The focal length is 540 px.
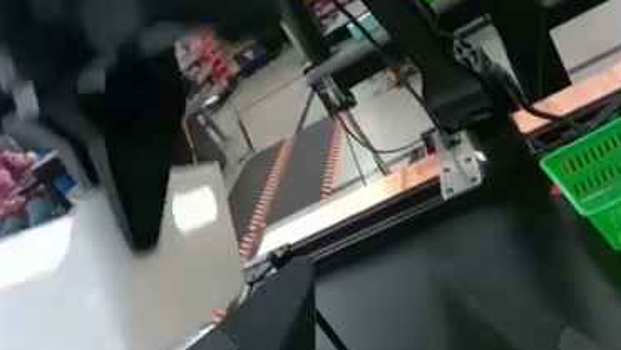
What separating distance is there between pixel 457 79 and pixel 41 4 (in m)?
0.415

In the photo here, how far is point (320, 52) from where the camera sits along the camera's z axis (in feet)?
3.429

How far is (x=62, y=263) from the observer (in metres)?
0.231

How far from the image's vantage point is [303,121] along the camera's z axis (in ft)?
13.499

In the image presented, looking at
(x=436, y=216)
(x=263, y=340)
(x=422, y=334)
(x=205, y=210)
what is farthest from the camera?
(x=436, y=216)

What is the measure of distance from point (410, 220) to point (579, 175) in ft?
0.668

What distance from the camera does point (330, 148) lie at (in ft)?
11.003

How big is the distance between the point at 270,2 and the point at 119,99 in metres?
0.076

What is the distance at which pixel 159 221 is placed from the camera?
240 millimetres

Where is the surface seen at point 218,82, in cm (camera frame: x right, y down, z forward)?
(-83.0, -83.1, 495.3)

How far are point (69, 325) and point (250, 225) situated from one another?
2.863m

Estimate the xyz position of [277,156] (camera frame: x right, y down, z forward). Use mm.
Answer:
(-233, -128, 3835)

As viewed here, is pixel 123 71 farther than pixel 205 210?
No

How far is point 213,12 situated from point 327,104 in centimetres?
93.0

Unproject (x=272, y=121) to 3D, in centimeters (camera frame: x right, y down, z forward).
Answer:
(-30.1, -42.1, 430.5)

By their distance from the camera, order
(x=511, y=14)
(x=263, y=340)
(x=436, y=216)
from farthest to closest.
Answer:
(x=511, y=14)
(x=436, y=216)
(x=263, y=340)

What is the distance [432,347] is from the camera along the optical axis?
47.3 cm

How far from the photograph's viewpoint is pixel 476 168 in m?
0.631

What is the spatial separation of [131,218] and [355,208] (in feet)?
1.947

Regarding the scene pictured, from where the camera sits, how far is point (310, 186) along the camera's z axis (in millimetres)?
3033

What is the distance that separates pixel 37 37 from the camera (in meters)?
0.206
